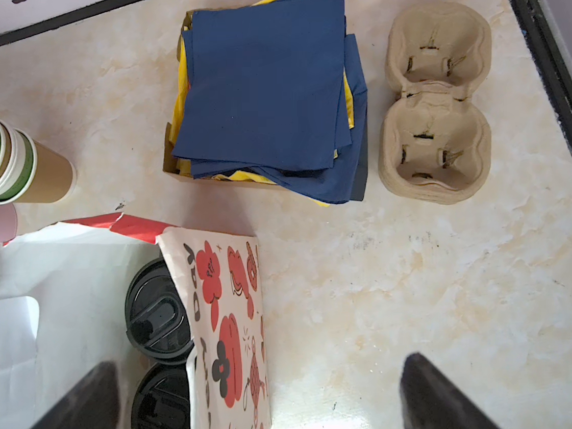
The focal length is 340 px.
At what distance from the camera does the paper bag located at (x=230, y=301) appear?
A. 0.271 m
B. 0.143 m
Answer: A
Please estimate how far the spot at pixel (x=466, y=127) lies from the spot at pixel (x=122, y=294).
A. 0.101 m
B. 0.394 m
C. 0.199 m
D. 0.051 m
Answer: B
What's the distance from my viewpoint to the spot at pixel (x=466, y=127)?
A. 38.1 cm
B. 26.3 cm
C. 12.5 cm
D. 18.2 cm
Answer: A
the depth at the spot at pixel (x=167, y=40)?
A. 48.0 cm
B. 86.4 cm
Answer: A
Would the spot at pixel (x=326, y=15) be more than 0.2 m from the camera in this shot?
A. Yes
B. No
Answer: A
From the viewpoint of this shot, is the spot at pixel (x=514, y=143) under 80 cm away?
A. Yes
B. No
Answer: A
